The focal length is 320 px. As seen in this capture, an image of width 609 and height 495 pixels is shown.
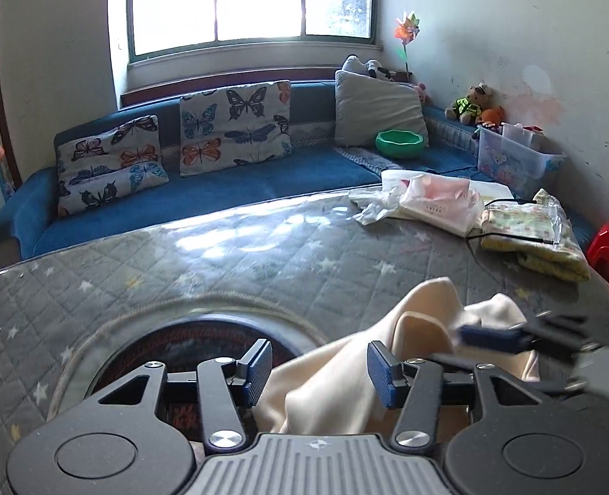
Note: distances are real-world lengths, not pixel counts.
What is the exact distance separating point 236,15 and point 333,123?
1314 mm

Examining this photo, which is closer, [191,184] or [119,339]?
[119,339]

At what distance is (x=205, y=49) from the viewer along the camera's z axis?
1.95 m

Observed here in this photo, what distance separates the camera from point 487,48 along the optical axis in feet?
4.67

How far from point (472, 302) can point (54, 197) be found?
1.76 m

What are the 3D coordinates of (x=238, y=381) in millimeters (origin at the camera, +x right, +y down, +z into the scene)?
(-22, 44, 99)

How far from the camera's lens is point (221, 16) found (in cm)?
197.6

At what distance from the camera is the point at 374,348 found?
0.13 meters

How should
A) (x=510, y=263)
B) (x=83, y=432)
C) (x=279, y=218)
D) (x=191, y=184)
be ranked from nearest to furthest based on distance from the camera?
(x=83, y=432), (x=510, y=263), (x=279, y=218), (x=191, y=184)

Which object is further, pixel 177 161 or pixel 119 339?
pixel 177 161

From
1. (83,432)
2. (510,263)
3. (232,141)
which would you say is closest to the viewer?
(83,432)

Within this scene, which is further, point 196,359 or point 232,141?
point 232,141

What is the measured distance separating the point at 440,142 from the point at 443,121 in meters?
0.13

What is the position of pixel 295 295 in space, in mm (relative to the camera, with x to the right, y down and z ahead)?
(-10, 53, 353)

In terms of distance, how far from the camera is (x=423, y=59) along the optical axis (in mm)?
1958

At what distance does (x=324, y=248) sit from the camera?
424 mm

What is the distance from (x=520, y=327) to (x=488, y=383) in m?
0.14

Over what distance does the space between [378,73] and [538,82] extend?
1.00 metres

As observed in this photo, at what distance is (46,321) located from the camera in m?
0.31

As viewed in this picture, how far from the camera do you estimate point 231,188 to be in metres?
1.37

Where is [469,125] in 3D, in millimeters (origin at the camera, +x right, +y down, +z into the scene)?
(968, -745, 1630)

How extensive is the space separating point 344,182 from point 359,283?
3.539 feet

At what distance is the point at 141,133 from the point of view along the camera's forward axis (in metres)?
1.45
